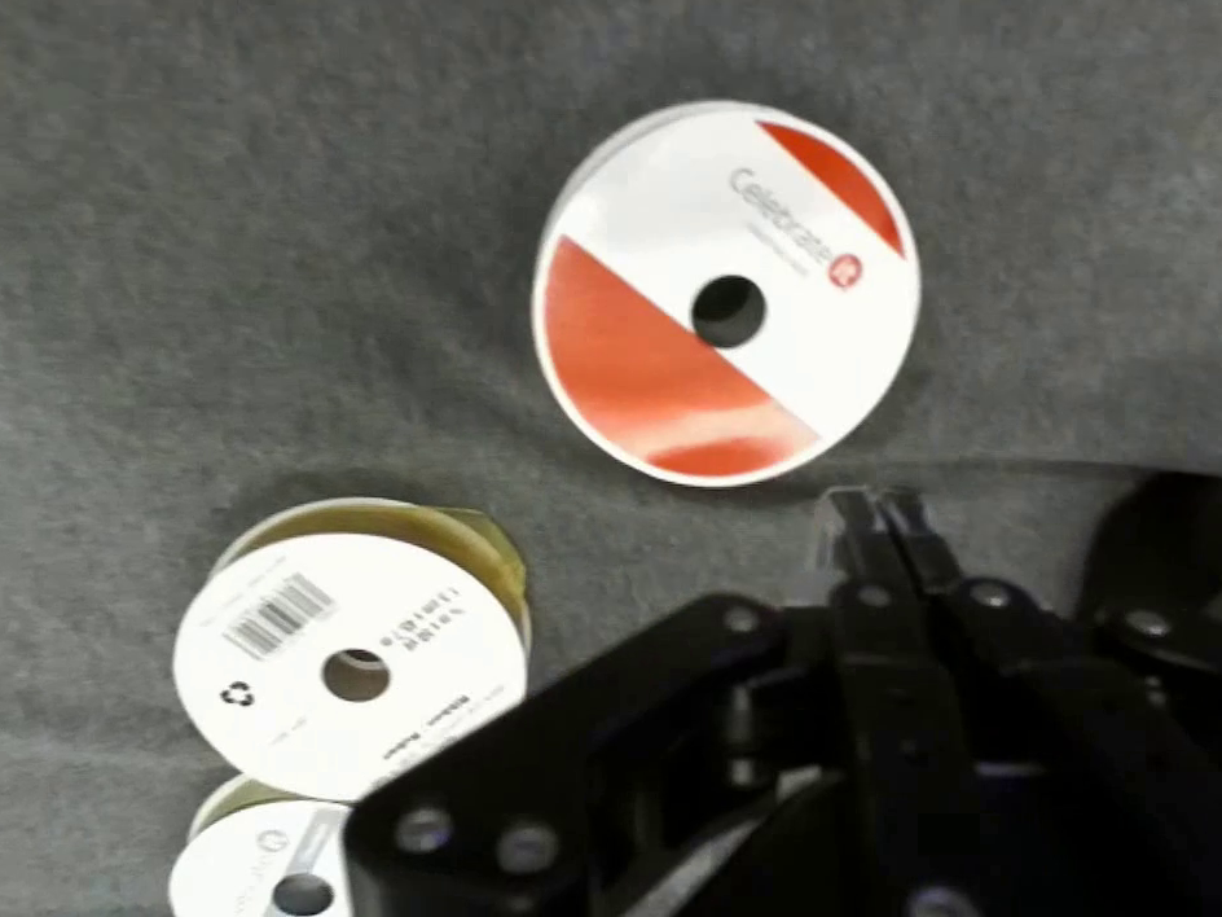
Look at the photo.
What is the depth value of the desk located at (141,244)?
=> 9.6 inches
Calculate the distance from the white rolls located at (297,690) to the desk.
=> 5.2 inches
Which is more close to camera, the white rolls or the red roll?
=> the red roll
